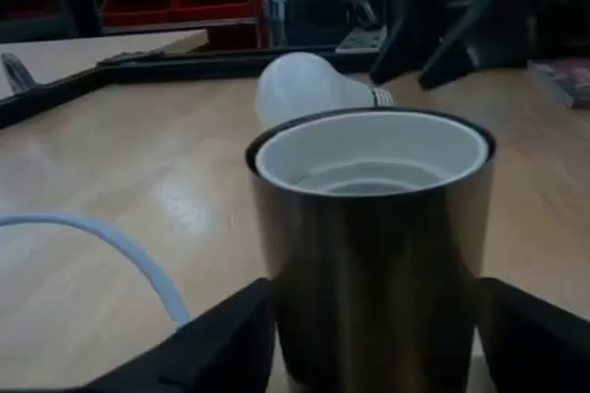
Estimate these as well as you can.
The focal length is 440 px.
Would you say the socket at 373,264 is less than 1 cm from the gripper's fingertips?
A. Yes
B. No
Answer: B
